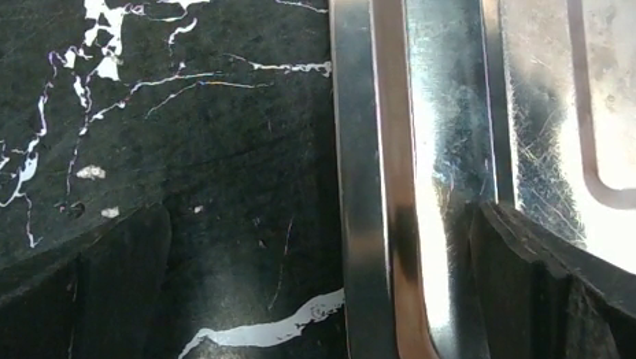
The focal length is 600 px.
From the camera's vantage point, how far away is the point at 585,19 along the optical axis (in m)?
0.15

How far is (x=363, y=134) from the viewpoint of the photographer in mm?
154

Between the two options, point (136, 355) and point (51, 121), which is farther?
point (51, 121)

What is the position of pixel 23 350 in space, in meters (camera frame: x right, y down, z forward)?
(-0.040, 0.023, 0.085)

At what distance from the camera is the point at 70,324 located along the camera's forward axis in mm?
99

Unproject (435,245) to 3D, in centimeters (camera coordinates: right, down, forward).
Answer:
(3.0, 1.7, 15.3)

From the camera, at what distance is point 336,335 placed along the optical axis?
15.4 cm

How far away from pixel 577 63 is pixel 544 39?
11mm

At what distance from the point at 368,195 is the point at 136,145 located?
0.202 ft

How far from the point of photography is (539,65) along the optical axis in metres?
0.15

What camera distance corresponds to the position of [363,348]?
0.15 metres

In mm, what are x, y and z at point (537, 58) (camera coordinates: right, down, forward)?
(58, -32, 152)

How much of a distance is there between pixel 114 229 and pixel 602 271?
0.298 feet

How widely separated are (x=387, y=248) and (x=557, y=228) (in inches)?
1.75

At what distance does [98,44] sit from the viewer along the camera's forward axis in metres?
0.16

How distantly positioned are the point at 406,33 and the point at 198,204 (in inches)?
2.76

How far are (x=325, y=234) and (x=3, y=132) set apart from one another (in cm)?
8.8

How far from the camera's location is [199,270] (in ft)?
0.51

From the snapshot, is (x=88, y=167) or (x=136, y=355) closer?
(x=136, y=355)

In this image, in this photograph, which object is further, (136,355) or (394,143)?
(394,143)

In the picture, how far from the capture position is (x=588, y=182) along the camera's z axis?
0.15 meters
